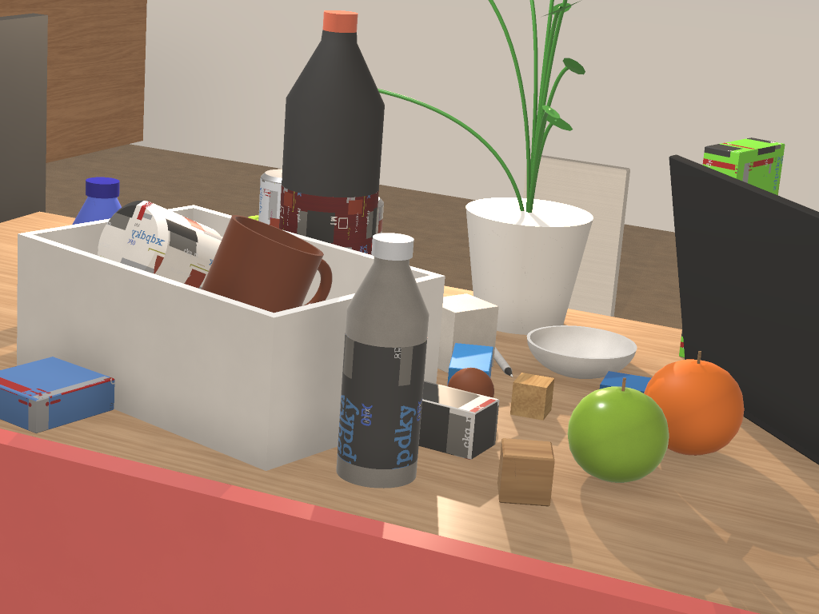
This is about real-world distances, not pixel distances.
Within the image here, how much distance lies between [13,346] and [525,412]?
1.515 feet

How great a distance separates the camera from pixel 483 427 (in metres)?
1.289

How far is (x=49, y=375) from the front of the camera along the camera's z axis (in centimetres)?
131.8

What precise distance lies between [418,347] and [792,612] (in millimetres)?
322

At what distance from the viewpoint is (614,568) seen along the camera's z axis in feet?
3.631

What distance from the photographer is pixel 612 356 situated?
153.6 cm

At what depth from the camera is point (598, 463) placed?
1230mm

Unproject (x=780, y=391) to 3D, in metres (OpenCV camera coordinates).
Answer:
(0.306, 0.070, 1.356)

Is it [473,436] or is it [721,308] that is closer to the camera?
[473,436]

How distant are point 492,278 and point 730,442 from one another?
0.337 meters

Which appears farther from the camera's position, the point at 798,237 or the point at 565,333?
the point at 565,333

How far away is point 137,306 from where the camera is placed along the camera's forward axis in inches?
50.89

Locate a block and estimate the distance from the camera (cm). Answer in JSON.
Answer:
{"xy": [525, 472], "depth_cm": 119.5}

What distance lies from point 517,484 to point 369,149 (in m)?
0.381

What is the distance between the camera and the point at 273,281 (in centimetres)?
127.6

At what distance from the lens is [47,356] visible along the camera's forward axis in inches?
54.25

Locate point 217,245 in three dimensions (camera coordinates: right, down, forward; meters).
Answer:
(-0.165, -0.052, 1.407)

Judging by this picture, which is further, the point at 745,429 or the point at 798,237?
the point at 745,429
